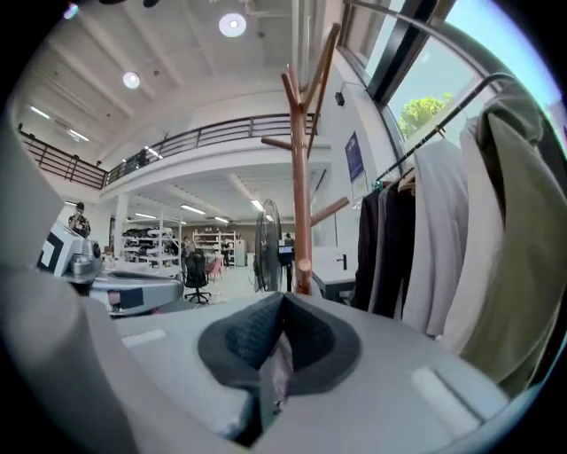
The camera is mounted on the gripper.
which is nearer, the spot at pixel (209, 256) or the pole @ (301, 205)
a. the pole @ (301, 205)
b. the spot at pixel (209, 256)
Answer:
a.
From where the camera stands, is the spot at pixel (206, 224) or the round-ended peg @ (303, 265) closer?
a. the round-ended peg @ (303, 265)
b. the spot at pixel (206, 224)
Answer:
a.
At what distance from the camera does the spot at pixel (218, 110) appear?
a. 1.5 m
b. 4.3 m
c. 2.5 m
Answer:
c.
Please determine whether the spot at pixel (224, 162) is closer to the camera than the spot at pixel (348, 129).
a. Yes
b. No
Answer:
b.
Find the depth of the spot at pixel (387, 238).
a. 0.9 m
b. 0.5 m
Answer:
b.
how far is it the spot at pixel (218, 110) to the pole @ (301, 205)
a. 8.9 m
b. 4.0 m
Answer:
b.
